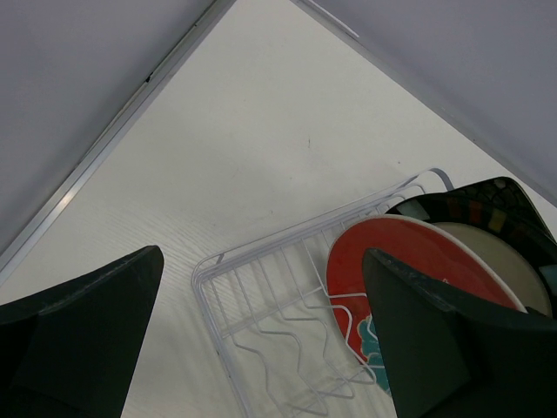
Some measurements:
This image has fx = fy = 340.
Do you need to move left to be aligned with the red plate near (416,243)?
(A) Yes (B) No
(B) No
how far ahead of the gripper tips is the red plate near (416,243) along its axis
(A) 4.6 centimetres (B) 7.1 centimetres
(B) 7.1 centimetres
